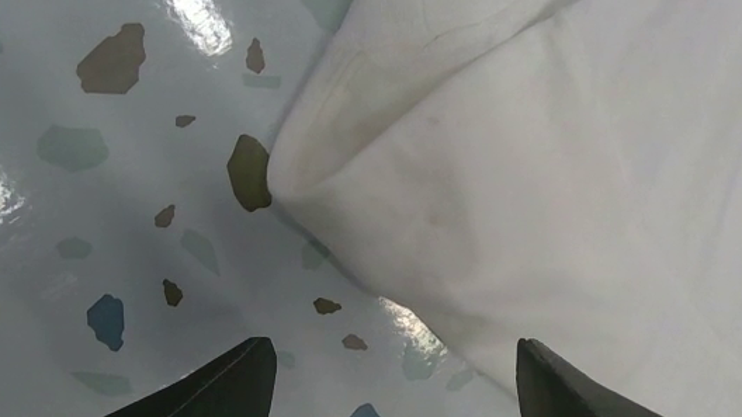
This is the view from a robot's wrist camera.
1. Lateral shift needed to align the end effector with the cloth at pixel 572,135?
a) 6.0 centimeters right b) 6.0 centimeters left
a)
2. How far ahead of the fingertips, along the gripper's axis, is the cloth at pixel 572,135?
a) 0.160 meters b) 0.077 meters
b)
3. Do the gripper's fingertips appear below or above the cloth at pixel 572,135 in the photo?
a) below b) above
a)
